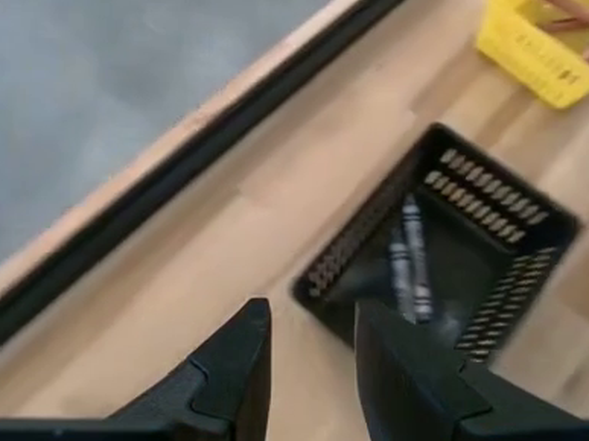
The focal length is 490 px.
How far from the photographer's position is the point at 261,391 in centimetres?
8.0

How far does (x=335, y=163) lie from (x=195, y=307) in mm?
148

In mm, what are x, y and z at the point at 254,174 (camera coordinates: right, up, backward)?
(-29, 34, -363)

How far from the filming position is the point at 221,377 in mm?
67

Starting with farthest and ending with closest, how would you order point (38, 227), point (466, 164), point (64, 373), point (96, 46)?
point (96, 46)
point (38, 227)
point (466, 164)
point (64, 373)

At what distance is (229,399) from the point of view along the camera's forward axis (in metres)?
0.062

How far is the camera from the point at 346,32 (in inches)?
15.93

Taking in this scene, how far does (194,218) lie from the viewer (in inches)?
13.57

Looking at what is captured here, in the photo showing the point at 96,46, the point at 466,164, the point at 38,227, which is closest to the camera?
the point at 466,164

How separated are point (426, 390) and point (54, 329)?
29.8 centimetres

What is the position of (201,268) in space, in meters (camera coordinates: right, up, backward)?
(-0.063, -0.033, -0.331)

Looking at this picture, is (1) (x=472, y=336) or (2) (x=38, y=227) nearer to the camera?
(1) (x=472, y=336)

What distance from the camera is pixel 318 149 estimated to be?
14.80 inches

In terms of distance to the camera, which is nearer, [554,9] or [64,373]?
[64,373]

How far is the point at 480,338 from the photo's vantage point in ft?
0.969

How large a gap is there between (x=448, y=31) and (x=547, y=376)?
0.945 ft

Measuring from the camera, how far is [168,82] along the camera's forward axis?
1423 mm

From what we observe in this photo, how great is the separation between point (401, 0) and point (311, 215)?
0.223 meters

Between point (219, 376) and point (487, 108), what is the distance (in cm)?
39.0

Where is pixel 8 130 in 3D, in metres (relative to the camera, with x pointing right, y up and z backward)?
(-0.787, 0.249, -1.322)

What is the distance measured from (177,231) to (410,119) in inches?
7.87

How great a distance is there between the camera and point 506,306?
300mm
